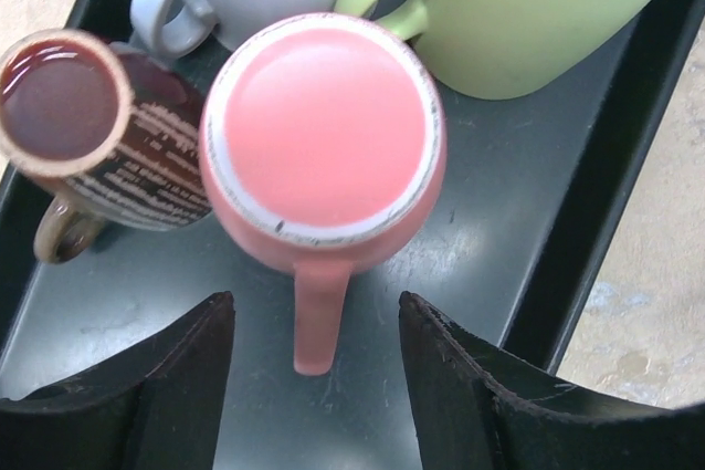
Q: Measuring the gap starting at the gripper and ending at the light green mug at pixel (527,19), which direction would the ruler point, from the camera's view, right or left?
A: right
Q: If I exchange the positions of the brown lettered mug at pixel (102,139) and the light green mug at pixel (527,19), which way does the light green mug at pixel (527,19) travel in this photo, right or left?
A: left
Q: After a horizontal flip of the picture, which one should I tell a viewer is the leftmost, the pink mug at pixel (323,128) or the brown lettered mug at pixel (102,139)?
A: the pink mug
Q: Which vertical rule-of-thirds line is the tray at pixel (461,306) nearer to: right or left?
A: right
